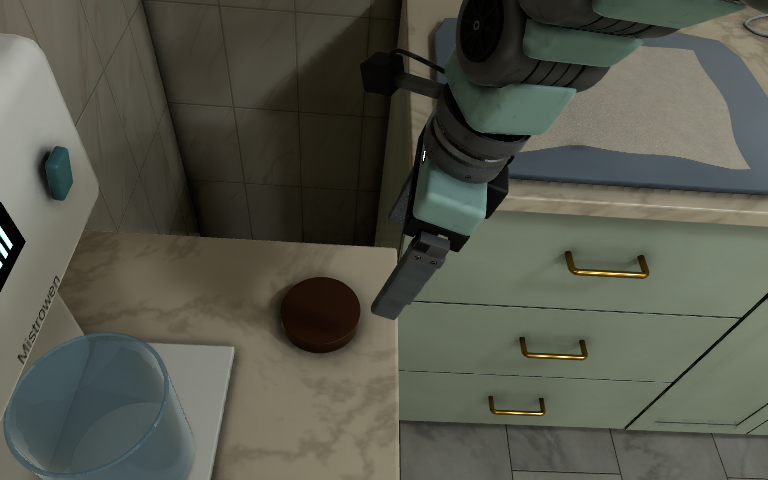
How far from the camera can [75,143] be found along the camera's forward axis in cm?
34.2

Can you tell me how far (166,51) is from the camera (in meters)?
1.21

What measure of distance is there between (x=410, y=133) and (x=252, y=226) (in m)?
0.94

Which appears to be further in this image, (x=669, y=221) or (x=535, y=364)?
(x=535, y=364)

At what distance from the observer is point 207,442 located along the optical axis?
50.1 centimetres

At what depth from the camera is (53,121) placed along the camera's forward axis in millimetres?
316

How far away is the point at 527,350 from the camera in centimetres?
108.1

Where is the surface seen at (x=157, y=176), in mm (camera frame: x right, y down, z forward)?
(-496, -139, 1272)

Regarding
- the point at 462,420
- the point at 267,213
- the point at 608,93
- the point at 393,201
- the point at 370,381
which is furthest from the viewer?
the point at 267,213

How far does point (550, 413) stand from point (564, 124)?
75.0 cm

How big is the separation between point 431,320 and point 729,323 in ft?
1.69

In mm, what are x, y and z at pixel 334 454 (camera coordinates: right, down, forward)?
(-44, 189, 512)

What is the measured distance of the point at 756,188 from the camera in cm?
76.4

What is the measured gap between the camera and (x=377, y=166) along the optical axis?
146.0 cm

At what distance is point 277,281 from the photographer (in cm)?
62.2

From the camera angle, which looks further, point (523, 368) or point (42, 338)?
point (523, 368)

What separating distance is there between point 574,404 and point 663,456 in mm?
357

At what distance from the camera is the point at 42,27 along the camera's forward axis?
777 millimetres

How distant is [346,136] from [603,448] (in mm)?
984

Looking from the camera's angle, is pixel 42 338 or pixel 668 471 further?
pixel 668 471

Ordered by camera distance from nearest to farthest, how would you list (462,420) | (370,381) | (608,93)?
(370,381), (608,93), (462,420)

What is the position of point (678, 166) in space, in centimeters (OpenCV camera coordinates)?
(39.4, -9.8, 77.8)

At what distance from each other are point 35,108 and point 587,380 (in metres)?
1.11
